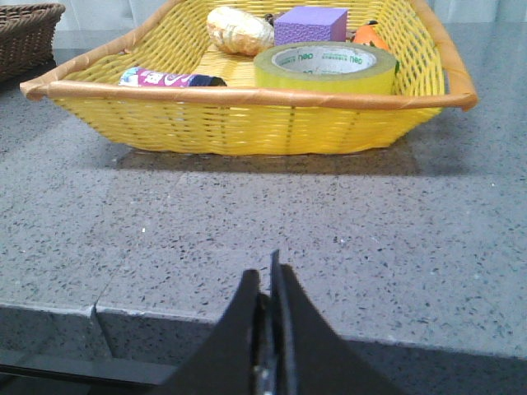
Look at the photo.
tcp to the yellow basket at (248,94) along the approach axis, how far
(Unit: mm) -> Something like 158 mm.
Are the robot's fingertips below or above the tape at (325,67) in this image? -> In the image, the robot's fingertips are below the tape at (325,67).
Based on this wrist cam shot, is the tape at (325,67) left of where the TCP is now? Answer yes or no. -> no
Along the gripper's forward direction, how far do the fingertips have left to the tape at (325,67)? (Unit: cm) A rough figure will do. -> Still 28 cm.
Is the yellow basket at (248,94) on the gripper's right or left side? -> Left!
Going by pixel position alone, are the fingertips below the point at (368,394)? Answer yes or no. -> No.
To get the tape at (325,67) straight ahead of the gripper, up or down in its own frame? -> Go up.
